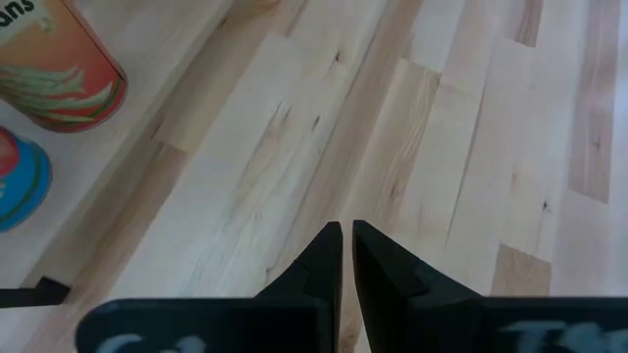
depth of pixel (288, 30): 12 inches.
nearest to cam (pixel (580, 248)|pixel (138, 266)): Pixel (138, 266).
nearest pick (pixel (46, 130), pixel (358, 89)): Pixel (46, 130).
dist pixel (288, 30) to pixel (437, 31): 6 inches.
